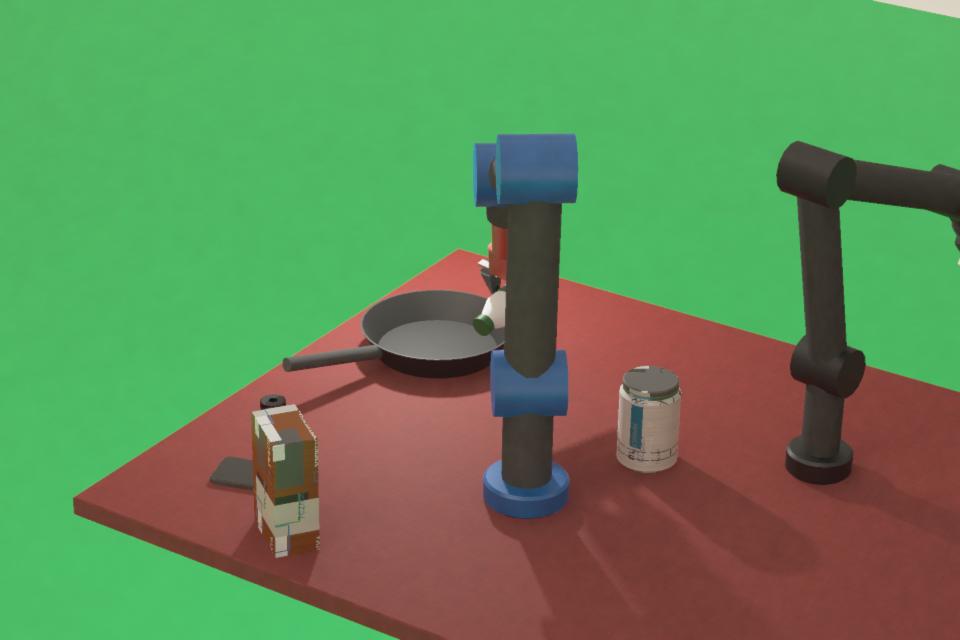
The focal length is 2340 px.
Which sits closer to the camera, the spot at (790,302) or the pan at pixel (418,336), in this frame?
the pan at pixel (418,336)

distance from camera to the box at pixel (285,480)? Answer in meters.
3.06 m

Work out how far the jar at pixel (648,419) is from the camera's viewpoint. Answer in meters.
3.27 m

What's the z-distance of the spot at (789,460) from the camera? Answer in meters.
3.31 m

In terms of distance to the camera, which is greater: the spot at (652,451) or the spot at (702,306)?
the spot at (702,306)

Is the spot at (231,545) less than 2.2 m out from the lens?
no

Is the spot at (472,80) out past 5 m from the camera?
yes

